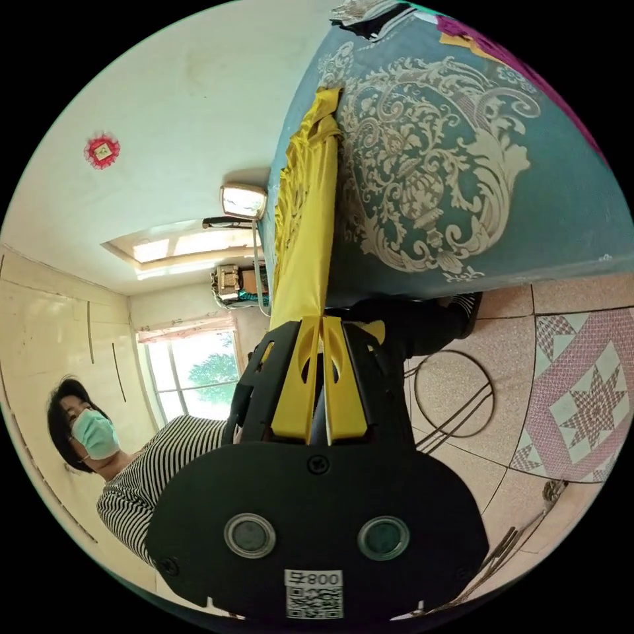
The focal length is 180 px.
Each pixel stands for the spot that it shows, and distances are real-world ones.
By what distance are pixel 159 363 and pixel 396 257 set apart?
17.303 ft

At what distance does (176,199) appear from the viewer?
3.875 ft

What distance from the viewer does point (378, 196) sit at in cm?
29.7

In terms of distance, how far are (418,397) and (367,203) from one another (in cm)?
119.7

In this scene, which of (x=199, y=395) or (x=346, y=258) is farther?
(x=199, y=395)

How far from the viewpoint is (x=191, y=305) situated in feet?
11.96

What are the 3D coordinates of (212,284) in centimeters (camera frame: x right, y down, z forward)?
(-202.6, -71.1, 315.7)

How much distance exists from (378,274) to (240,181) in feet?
5.32

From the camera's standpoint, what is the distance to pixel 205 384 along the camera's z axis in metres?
3.95

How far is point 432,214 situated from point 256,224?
1.95m

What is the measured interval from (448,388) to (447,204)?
1018mm

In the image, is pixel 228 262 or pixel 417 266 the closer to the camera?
pixel 417 266

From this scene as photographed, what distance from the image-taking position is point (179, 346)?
367.0cm

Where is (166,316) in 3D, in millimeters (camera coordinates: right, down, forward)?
(-3545, -130, 3423)

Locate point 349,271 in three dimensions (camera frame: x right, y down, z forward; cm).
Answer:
(7.4, -12.4, 43.4)

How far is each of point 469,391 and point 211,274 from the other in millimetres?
3962

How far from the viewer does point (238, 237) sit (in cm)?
242.2

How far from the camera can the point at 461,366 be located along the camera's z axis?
0.77 metres

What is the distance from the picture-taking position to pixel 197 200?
1306 millimetres

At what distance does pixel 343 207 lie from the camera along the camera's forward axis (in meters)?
0.41

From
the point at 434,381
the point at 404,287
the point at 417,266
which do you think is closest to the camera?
the point at 417,266

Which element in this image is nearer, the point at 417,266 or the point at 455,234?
the point at 455,234

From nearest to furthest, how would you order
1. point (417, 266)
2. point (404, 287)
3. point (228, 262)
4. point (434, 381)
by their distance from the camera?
point (417, 266) < point (404, 287) < point (434, 381) < point (228, 262)
